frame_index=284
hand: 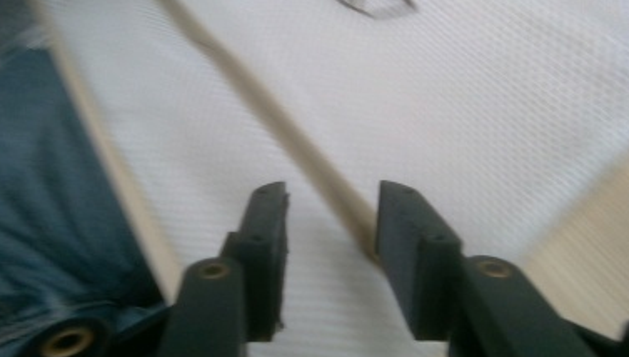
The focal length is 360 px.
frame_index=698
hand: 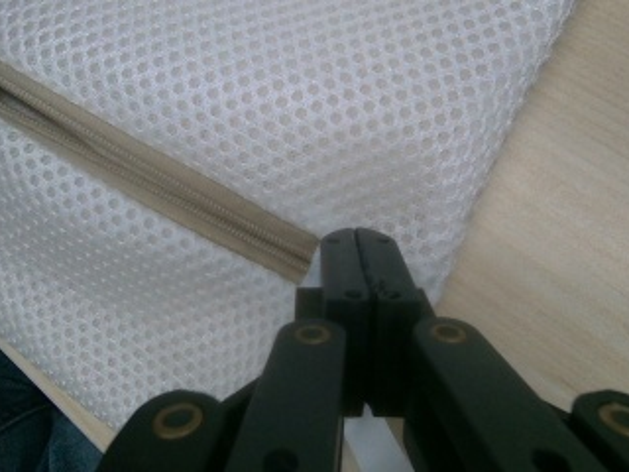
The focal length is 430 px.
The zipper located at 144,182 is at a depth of 12.0 centimetres.
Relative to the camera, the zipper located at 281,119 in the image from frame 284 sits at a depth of 17.5 centimetres.
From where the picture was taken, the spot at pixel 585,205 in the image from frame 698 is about 10.6 centimetres away.
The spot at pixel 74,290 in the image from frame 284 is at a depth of 23.4 centimetres.
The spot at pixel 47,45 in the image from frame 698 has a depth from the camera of 12.6 centimetres.
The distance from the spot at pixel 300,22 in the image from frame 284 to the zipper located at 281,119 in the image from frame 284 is 5.8 centimetres.
